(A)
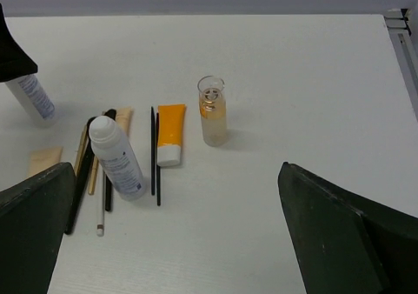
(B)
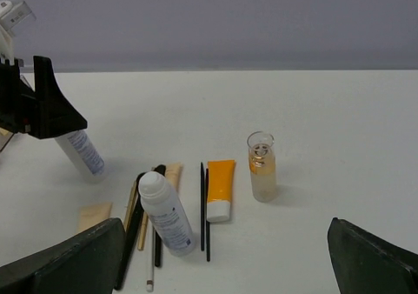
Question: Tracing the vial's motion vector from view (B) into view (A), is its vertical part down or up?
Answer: Up

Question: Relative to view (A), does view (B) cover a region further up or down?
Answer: Up

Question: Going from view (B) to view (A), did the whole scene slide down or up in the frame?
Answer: Up

